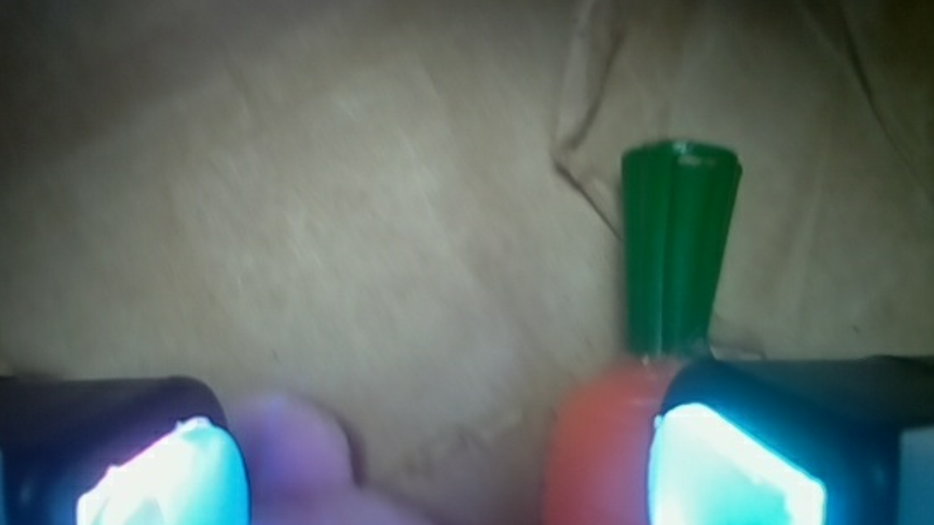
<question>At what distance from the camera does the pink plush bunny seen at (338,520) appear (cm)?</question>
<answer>9cm</answer>
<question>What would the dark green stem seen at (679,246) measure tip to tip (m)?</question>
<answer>0.04m</answer>
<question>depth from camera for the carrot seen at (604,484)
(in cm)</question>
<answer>9cm</answer>
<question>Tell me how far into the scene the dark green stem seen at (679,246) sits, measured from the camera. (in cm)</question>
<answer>9cm</answer>
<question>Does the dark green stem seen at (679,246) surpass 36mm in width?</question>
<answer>nope</answer>
